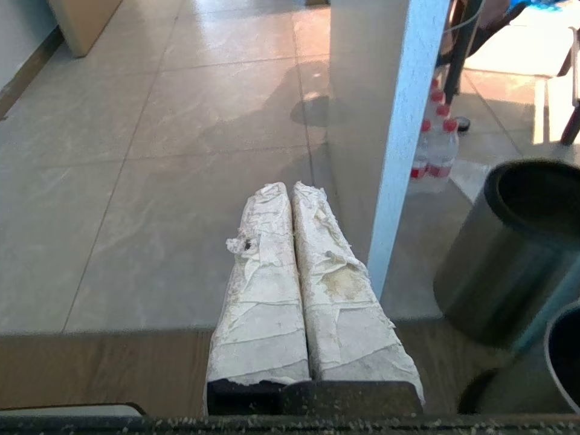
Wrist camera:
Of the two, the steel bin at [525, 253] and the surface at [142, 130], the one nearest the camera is the steel bin at [525, 253].
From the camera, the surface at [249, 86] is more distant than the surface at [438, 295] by 65.1 cm.
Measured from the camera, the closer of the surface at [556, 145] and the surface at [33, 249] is the surface at [33, 249].
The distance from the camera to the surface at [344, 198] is 98.3 cm.
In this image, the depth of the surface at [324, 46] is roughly 172.0 cm.
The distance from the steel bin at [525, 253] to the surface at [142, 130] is 121.4 cm.
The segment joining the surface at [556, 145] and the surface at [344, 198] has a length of 72.0 cm.
